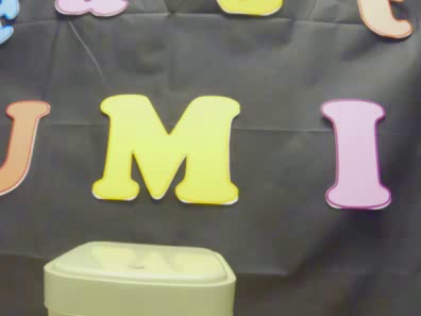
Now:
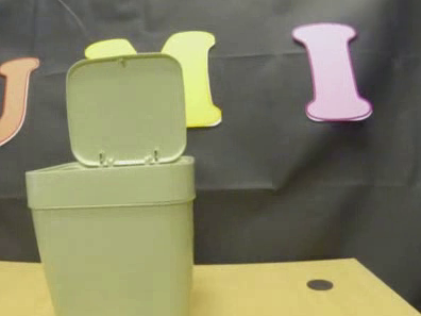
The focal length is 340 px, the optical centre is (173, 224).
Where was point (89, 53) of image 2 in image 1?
[106, 108]
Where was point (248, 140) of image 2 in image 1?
[263, 223]
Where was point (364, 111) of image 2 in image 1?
[383, 199]
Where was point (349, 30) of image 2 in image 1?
[378, 109]
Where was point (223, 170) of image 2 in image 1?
[235, 253]
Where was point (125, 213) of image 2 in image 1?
out of view
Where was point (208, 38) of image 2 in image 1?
[233, 106]
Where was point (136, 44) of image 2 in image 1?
[157, 103]
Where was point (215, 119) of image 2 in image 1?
[231, 198]
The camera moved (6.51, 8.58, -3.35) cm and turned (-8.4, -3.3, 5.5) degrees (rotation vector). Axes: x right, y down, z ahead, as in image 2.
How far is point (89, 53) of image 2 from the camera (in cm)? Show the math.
Match in image 1: (106, 108)
Lens distortion: too large to triangulate
Depth ≈ 79.8 cm
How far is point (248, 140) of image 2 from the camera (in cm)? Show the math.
Match in image 1: (263, 223)
Lens distortion: too large to triangulate
Depth ≈ 78.2 cm
